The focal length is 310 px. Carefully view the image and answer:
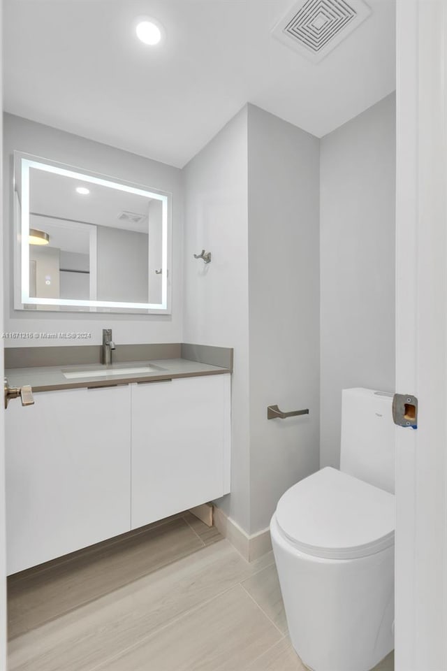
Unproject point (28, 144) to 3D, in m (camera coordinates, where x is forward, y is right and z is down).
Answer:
(1.69, -1.05, -1.03)

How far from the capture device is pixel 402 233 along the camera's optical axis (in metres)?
0.62

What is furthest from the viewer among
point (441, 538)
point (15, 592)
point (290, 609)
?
point (15, 592)

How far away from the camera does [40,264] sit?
5.74 feet

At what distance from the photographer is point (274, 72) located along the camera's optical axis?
139 centimetres

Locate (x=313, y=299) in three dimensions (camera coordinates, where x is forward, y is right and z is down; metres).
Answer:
(1.85, 0.53, -0.21)

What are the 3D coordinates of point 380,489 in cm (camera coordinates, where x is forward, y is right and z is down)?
(129, 64, 63)

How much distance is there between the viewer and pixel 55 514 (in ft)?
4.17

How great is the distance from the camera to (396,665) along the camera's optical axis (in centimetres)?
64

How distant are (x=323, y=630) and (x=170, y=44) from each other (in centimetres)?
219

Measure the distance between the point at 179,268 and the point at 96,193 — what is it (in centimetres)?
68

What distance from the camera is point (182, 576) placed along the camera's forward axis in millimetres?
1446

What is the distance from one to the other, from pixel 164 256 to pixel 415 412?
6.08 ft

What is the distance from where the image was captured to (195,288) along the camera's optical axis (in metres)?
2.04

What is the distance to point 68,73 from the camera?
1.39 m

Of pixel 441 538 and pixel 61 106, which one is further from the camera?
pixel 61 106

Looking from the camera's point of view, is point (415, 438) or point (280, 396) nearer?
point (415, 438)

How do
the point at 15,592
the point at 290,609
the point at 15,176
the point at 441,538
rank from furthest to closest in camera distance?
the point at 15,176 > the point at 15,592 > the point at 290,609 > the point at 441,538

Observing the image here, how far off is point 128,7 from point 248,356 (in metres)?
1.43

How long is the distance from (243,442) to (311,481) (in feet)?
1.30

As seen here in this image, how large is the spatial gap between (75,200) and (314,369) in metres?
1.73

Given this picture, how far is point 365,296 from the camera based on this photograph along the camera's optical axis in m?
1.64

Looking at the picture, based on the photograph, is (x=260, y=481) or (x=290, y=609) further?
(x=260, y=481)
